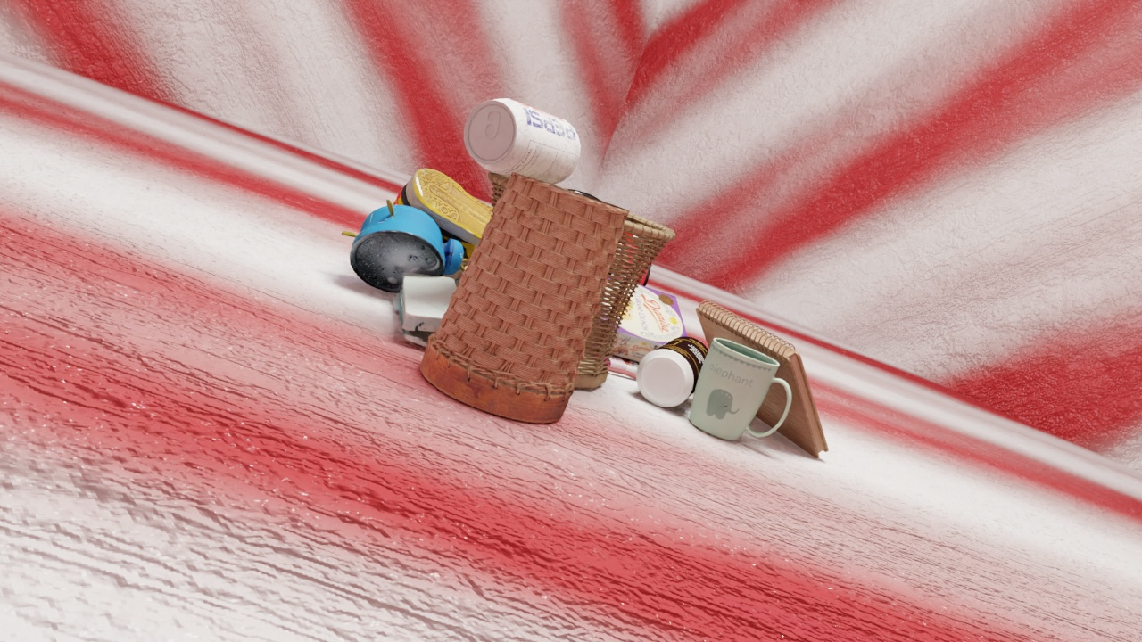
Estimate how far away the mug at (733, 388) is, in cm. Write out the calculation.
Endpoints: (697, 379), (788, 412)
Physical span: about 11.4 cm
Span in pixels = sqrt((788 - 697)^2 + (412 - 379)^2) = 97 px
Focal length: about 820 px
Depth = focal length * physical span / span in pixels = 820 * 11.4 / 97 = 96.4 cm
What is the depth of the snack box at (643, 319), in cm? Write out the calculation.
Endpoints: (662, 293), (636, 362)
Physical span: about 10.5 cm
Span in pixels = sqrt((662 - 636)^2 + (362 - 293)^2) = 74 px
Depth = focal length * physical span / span in pixels = 820 * 10.5 / 74 = 116.4 cm
